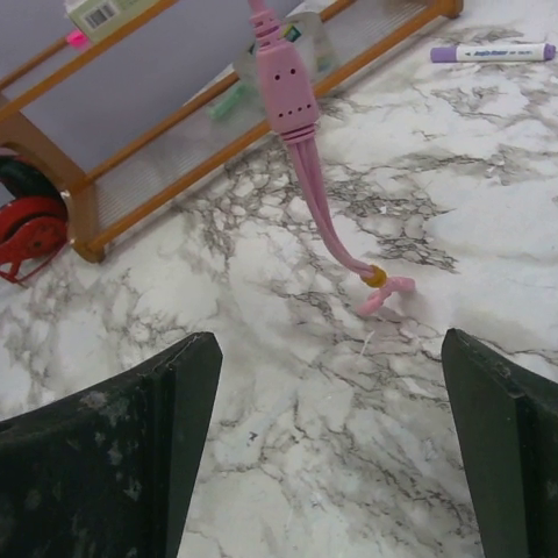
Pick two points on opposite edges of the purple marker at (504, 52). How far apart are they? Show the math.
Physical size ≈ 12.1 cm
Opposite edges: (430, 54), (554, 52)
Size in the image = sqrt((554 - 430)^2 + (54 - 52)^2) = 124 px
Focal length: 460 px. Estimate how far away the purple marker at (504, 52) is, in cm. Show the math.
Distance = focal length * physical size / size in the image = 460 * 12.1 / 124 = 44.9 cm
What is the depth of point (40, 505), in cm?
6.4
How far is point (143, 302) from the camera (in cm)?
42.5
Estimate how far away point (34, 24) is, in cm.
57.1
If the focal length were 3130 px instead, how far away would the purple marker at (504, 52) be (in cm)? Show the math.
Distance = focal length * physical size / size in the image = 3130 * 12.1 / 124 = 305.4 cm
